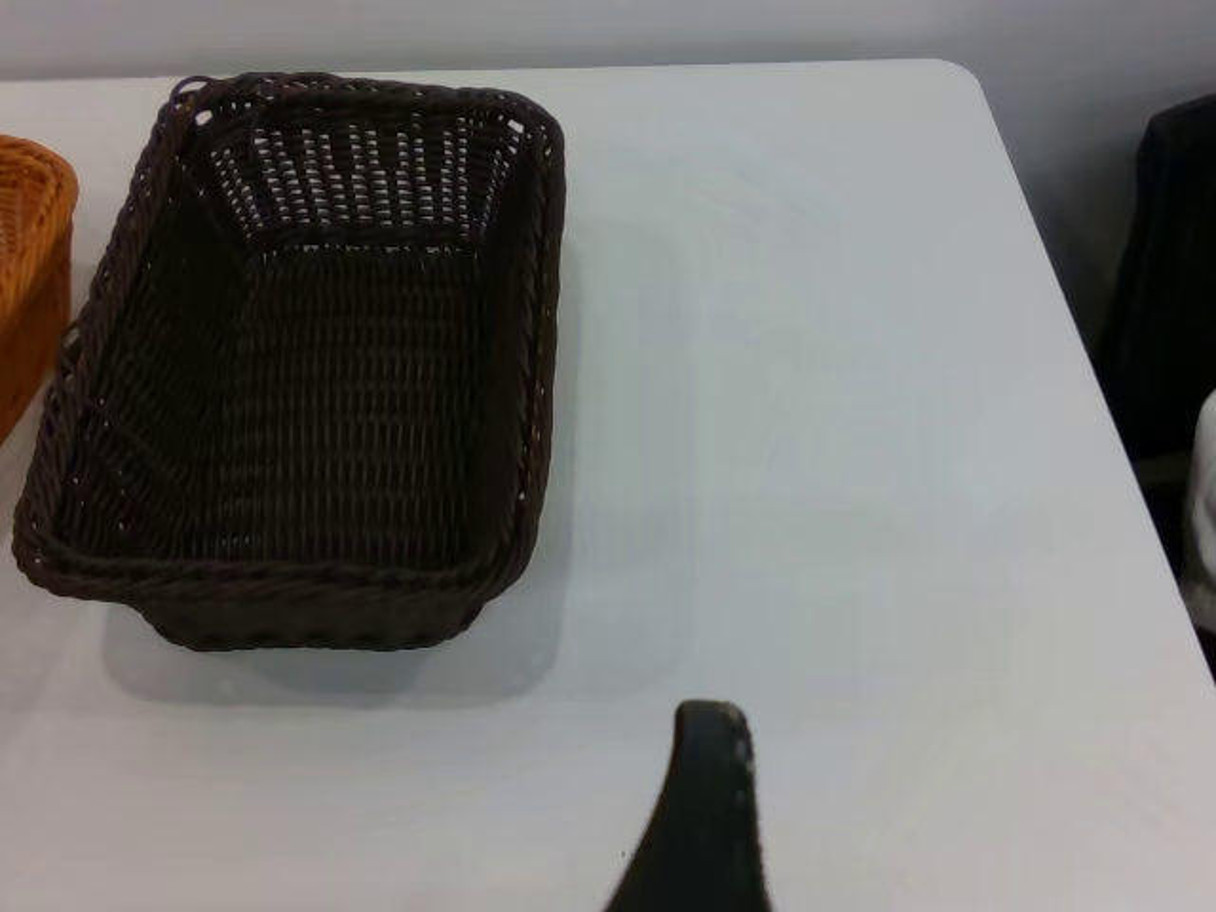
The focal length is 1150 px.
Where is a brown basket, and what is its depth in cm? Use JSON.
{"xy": [29, 266], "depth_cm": 56.4}
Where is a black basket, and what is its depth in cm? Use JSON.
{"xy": [306, 363], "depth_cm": 60.9}
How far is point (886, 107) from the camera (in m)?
0.740
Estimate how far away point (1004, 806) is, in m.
0.479
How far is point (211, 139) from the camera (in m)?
0.617
